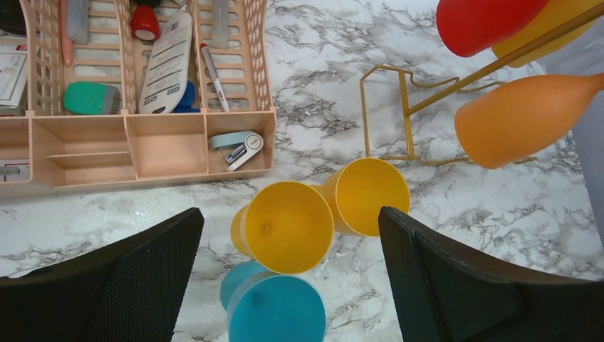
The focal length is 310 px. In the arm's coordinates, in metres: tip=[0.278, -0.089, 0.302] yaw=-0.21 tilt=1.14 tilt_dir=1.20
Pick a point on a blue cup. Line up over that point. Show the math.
Blue cup: at (273, 306)
Where the gripper would land: (246, 230)
Error right in the image: about 0.026 m
Error up in the image: about -0.063 m
Image right, in the arm's axes = (cos(yaw), sin(yaw)) = (cos(-0.21), sin(-0.21)) = (0.978, -0.208)
Image up, in the arm's axes = (-sin(yaw), cos(yaw)) = (0.208, 0.978)
Move = error right * image right + error up * image up = 0.026 * (0.978, -0.208) + (-0.063) * (0.208, 0.978) = (0.012, -0.067) m
Goal = tip + move = (0.278, -0.089) + (0.012, -0.067) = (0.290, -0.156) m
Distance to move = sqrt(0.012^2 + (-0.067)^2) = 0.068 m
Lined up to begin with (within 0.02 m)? 0.068 >= 0.02, so no
